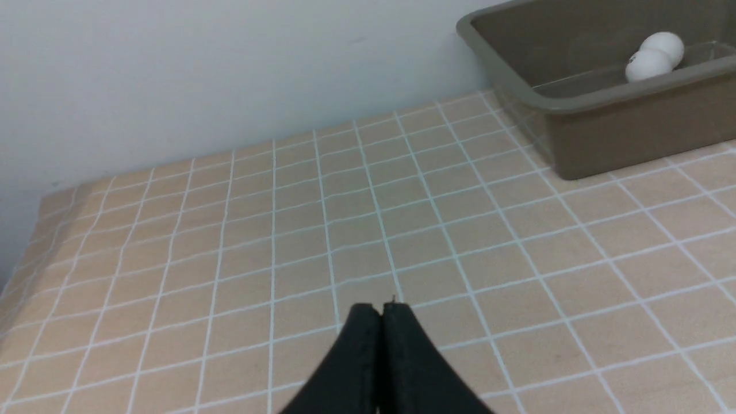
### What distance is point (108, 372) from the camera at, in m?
0.371 m

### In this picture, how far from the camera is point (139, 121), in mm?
588 mm

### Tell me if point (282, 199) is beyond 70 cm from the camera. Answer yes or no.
No

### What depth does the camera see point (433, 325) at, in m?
0.343 m

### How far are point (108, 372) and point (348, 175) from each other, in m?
0.264 m

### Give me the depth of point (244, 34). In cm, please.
54.0 cm

